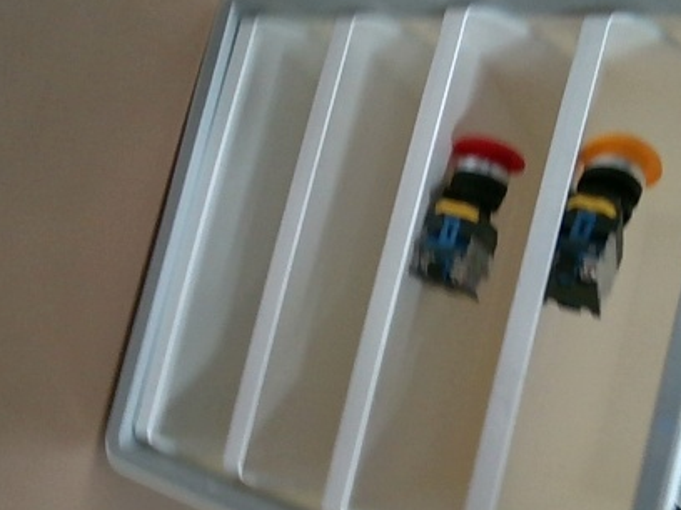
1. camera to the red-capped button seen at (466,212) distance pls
approx. 31.6 centimeters
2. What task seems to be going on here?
Push-button parts seem to be being sorted into, or picked from, separate compartments.
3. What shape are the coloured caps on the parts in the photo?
Round, like mushroom heads
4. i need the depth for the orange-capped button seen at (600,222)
approx. 27.1 centimeters
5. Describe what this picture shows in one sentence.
A slightly blurry view of a light-coloured tray with long divided sections, two of which each hold a push-button switch, one with a red cap and one with an orange cap.
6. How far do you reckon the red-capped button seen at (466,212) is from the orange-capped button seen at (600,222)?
approx. 6.7 centimeters
